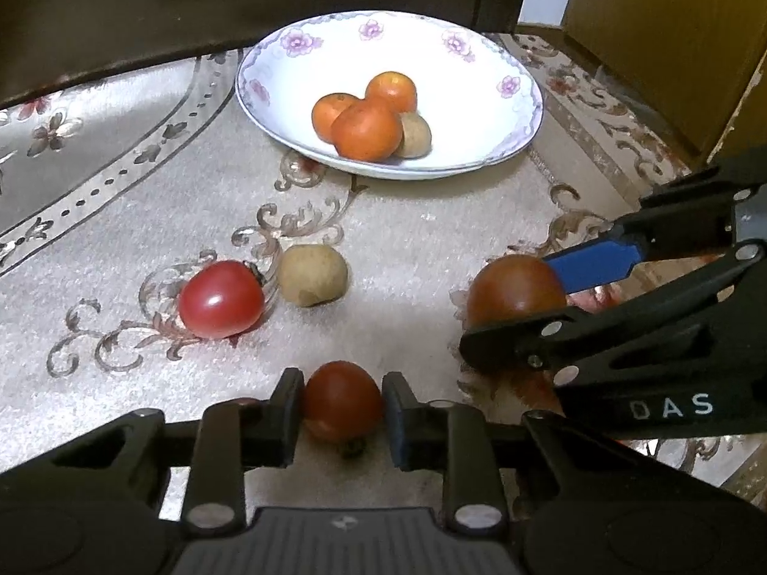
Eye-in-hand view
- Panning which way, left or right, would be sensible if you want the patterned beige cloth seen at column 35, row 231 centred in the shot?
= left
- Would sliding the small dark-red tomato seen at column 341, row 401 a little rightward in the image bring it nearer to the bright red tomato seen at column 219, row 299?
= no
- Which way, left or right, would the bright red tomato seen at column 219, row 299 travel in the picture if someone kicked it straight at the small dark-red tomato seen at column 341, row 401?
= right
